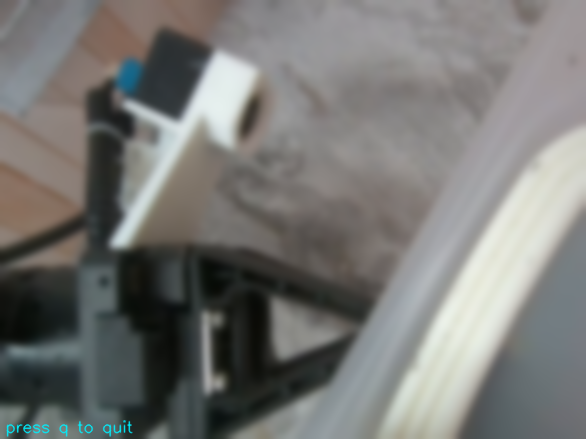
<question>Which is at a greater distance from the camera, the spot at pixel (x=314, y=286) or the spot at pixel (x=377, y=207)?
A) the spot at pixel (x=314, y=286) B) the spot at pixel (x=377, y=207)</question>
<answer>B)</answer>
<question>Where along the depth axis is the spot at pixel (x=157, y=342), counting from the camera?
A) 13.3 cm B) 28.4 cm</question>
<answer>A)</answer>
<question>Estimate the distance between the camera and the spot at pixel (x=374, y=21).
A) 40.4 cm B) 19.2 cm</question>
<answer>A)</answer>
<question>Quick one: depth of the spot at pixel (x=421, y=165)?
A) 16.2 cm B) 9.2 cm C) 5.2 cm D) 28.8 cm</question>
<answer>D)</answer>
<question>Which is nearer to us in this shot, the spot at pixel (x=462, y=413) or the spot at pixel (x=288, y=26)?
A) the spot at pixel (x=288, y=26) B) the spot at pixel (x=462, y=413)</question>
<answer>B)</answer>
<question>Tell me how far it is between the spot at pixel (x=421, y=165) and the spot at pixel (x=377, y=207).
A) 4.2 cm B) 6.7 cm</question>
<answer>A)</answer>
